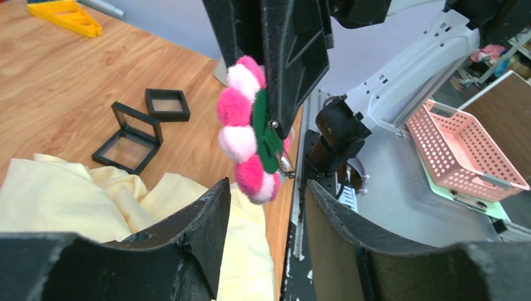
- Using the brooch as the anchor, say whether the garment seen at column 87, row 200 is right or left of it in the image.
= left
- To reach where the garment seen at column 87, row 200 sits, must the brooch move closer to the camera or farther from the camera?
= farther
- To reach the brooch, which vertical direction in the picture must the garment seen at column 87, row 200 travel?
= up
